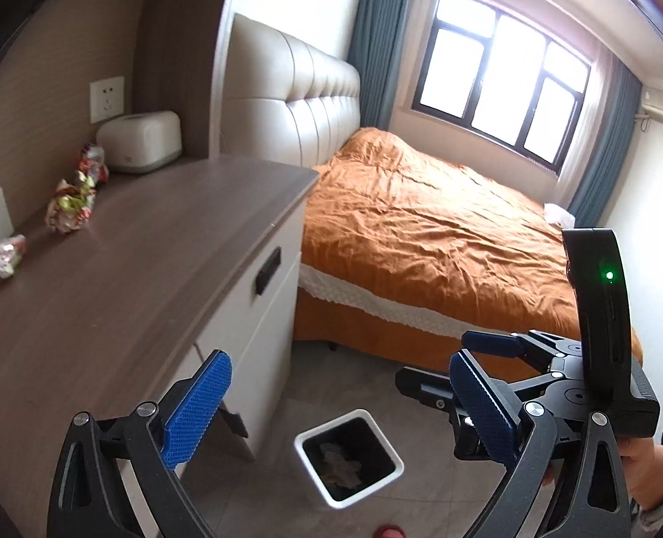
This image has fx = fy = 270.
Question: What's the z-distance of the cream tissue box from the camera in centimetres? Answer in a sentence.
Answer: The depth of the cream tissue box is 30.4 cm.

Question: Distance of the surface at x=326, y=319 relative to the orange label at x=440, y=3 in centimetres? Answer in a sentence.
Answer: This image doesn't seem to have an orange label in it.

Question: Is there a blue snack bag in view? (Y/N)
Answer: N

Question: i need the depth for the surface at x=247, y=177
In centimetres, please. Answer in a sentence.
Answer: The camera sees the surface at x=247, y=177 at a depth of 36.7 cm.

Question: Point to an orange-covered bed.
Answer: x=425, y=232

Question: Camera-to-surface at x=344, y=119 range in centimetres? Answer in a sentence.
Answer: The camera is separated from the surface at x=344, y=119 by 138.5 cm.

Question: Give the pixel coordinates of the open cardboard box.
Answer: I can't spot any open cardboard box.

